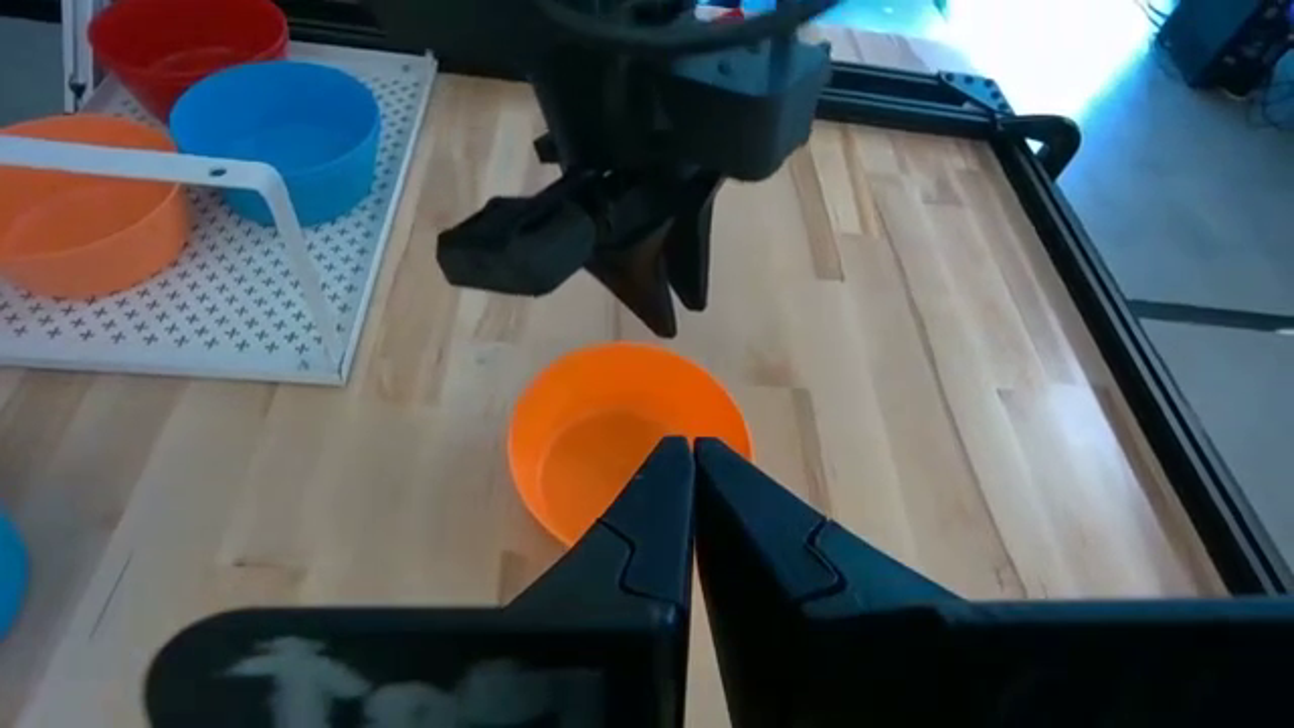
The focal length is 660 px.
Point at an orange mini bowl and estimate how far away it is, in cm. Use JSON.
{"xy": [621, 433], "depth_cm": 36.9}
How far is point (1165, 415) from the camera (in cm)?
42.2
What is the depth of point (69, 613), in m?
0.279
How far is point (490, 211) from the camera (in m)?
0.235
